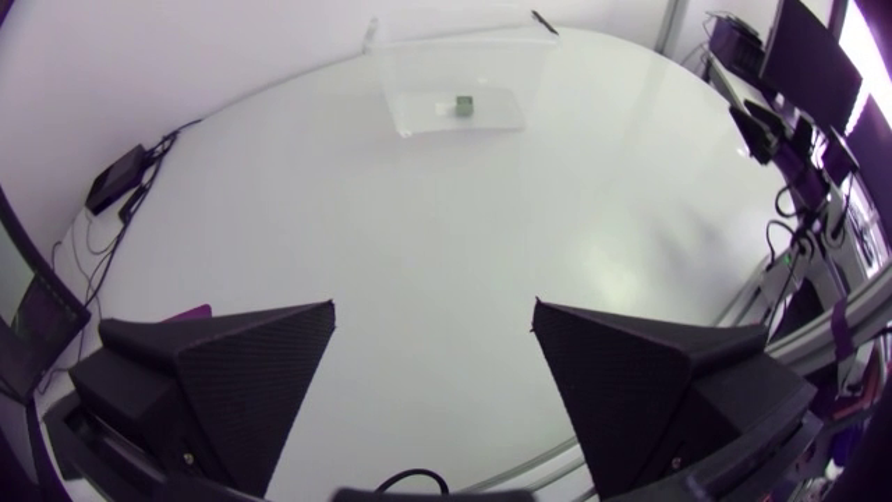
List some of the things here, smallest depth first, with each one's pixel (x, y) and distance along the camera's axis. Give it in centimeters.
1. magenta object: [201, 311], 35.5 cm
2. clear plastic bin: [452, 66], 40.5 cm
3. green cube: [464, 106], 48.3 cm

